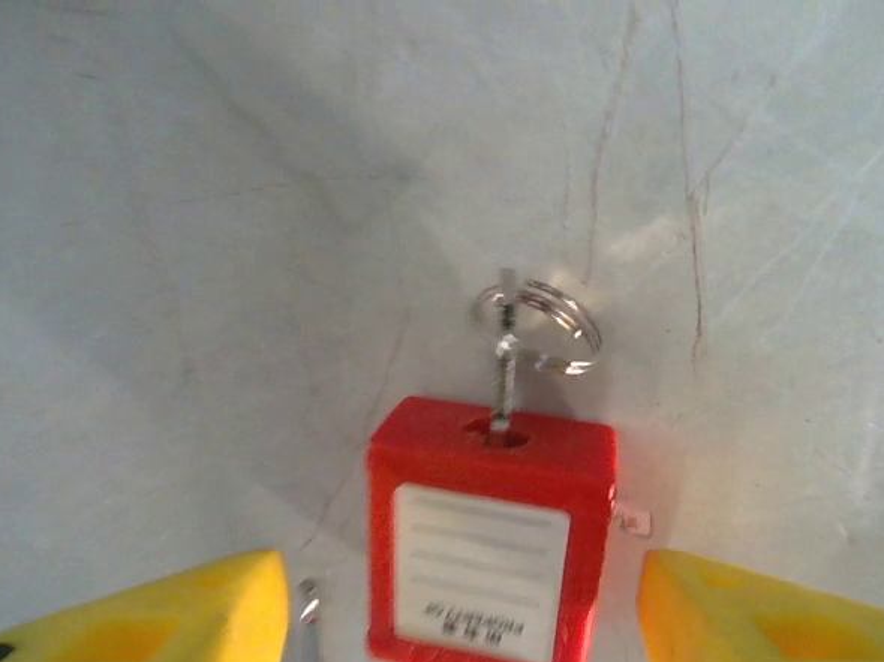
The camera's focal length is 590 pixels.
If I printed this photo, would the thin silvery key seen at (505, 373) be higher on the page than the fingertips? Yes
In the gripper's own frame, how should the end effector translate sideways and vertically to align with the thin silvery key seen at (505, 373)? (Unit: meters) Right 0.007 m / up 0.025 m
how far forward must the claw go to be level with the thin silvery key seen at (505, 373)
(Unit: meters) Around 0.023 m
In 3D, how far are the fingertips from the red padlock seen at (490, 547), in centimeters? Around 0.8 cm
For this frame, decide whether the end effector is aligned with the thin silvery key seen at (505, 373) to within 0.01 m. No
